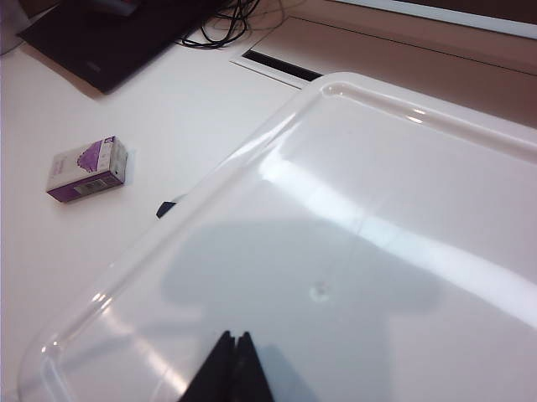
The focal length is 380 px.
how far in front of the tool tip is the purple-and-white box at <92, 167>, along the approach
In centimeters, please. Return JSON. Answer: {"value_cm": 28.7}
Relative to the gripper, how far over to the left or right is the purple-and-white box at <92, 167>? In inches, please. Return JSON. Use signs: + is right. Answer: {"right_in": -7.2}
